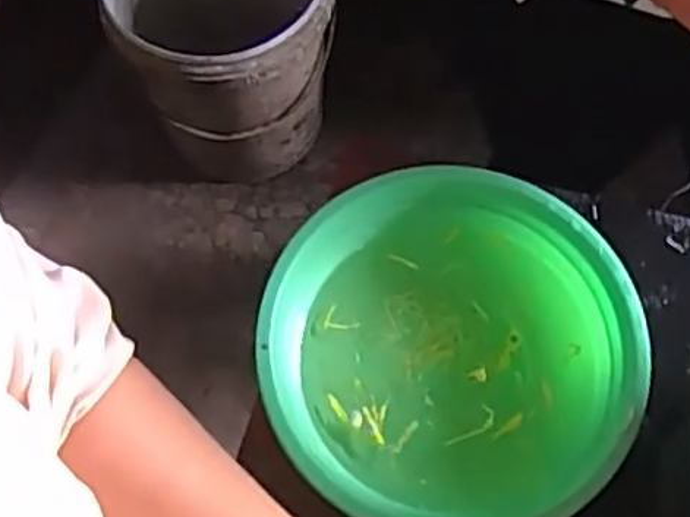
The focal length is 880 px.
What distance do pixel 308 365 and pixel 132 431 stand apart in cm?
22.8

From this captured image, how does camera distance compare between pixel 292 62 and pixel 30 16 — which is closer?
pixel 292 62

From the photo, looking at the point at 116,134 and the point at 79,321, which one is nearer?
the point at 79,321

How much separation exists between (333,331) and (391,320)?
0.143 ft

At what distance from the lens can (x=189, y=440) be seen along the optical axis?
375 millimetres

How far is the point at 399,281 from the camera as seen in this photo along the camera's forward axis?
0.612 metres

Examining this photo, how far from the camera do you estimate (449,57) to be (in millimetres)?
1325

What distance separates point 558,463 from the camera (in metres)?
0.534

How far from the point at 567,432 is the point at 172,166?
3.188ft

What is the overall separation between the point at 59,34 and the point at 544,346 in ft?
3.222

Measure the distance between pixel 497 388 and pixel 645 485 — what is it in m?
0.120

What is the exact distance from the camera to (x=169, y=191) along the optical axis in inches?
54.71

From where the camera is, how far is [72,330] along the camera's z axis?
36.0 centimetres

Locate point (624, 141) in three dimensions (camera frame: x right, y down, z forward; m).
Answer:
(0.414, -0.173, 1.297)

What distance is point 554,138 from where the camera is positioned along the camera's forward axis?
1345 mm

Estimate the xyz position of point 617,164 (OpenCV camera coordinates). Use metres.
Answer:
(0.412, -0.142, 1.329)

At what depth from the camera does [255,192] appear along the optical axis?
139.8 centimetres

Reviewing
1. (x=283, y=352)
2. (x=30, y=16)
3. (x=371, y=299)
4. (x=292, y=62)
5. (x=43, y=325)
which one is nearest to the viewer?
(x=43, y=325)

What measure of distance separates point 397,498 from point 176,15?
108.8cm

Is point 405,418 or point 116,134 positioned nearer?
point 405,418

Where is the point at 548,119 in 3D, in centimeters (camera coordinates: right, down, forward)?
(30.9, -21.1, 132.9)

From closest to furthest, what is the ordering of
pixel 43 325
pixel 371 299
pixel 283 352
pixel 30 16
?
1. pixel 43 325
2. pixel 283 352
3. pixel 371 299
4. pixel 30 16

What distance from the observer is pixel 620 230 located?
0.661 meters
